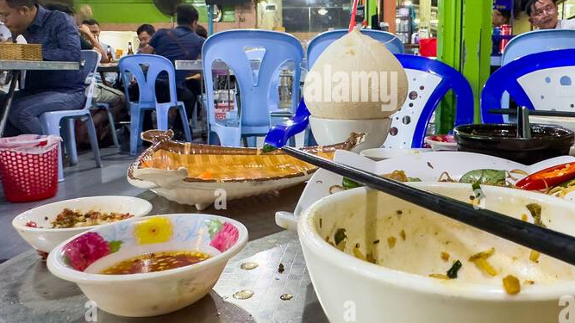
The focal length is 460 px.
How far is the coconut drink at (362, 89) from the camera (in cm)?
91.8
